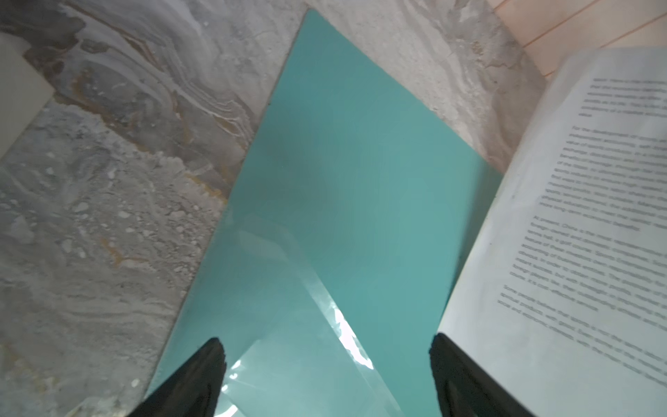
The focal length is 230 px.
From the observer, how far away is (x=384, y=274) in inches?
7.28

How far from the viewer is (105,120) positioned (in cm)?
11.5

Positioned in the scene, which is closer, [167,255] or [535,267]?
[167,255]

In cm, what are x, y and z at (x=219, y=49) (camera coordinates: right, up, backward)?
(-6.5, 9.3, -14.1)

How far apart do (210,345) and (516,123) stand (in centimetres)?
38.6

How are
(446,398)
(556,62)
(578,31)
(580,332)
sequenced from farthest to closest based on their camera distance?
(556,62)
(578,31)
(580,332)
(446,398)

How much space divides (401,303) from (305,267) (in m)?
0.090

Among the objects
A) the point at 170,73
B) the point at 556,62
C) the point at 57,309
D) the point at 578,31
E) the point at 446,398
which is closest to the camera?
the point at 446,398

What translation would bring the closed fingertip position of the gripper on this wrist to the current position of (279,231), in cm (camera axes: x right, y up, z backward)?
(-3.0, 4.1, -5.5)

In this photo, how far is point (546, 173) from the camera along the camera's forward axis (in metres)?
0.206

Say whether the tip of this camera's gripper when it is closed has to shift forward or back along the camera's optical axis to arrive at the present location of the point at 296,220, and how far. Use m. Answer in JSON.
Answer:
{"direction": "forward", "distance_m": 0.061}

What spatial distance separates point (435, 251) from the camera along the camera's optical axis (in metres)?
0.213

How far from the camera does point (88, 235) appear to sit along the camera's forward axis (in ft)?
0.359

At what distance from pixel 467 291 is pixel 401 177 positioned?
118 millimetres

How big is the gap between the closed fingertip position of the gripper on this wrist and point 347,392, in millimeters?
97

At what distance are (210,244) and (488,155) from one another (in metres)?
0.292

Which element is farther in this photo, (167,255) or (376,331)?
(376,331)

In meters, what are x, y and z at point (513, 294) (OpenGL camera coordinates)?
(0.160, -0.063, -0.199)

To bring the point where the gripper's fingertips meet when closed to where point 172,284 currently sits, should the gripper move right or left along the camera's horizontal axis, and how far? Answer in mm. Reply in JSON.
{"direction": "left", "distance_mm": 81}

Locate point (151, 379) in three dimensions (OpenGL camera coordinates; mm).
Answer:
(-88, -77, -117)

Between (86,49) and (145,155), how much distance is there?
0.052 m

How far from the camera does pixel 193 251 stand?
0.128m

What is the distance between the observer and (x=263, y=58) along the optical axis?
6.03 inches

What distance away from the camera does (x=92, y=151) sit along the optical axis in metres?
0.112

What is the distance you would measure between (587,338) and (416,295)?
4.78 inches

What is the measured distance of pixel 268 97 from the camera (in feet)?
0.501

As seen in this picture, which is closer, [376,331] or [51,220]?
[51,220]
